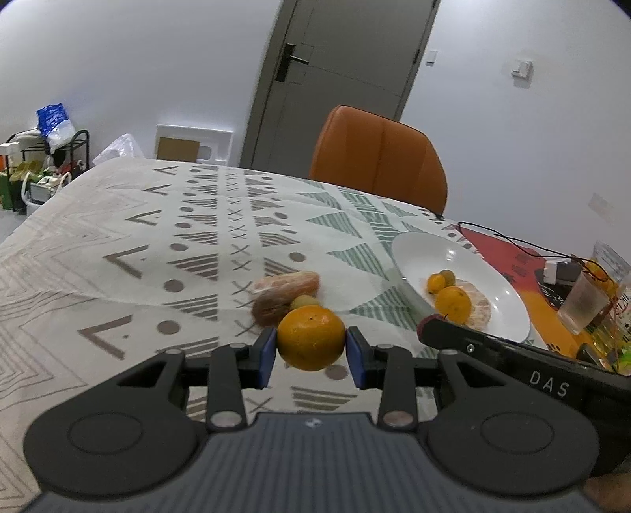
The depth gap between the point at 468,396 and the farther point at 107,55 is 37.3 inches.
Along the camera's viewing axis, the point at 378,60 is 54.0 inches out.
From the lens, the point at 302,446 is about 2.0 inches away.
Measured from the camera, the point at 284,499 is 1.5 inches away.
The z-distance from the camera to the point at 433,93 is 51.6 inches.
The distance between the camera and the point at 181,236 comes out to 11.1 inches.
